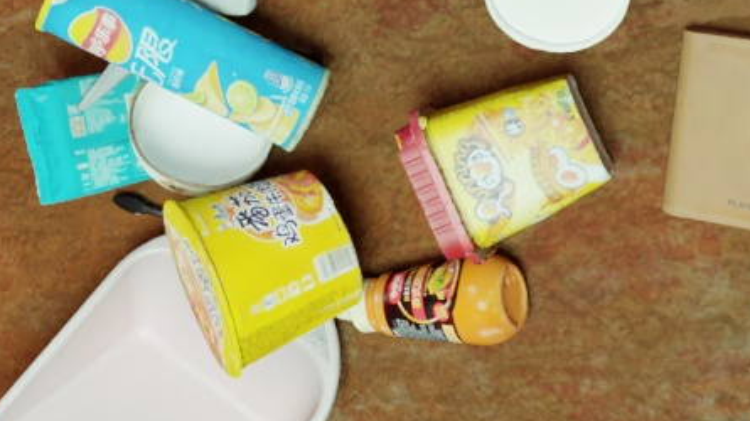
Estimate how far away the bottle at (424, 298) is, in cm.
115.1
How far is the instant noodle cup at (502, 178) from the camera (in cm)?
108.7
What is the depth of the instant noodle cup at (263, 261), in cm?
114.1
